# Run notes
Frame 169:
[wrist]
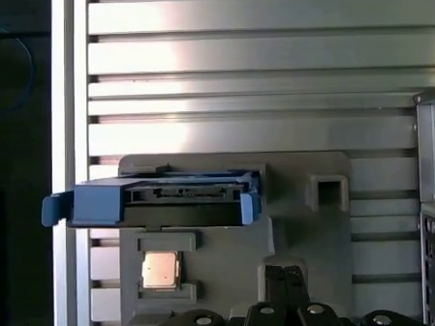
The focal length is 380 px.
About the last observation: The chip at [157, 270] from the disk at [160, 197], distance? about 6.5 inches
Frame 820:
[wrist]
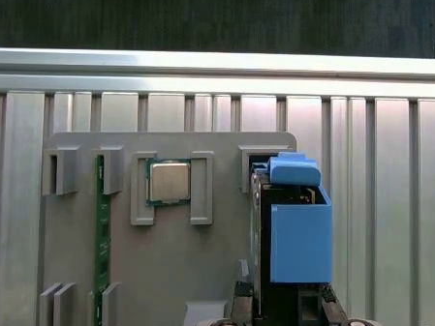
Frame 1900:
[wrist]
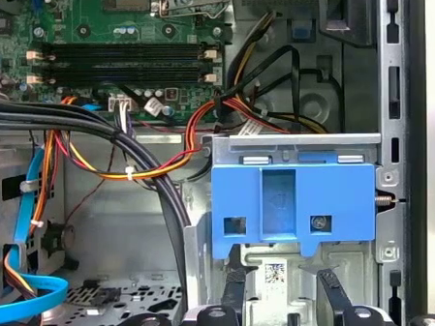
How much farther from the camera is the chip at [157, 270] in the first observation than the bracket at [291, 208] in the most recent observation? 6.0 inches
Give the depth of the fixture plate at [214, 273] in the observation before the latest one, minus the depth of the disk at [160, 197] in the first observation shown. 4.0 inches
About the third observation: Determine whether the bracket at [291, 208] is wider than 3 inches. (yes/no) no
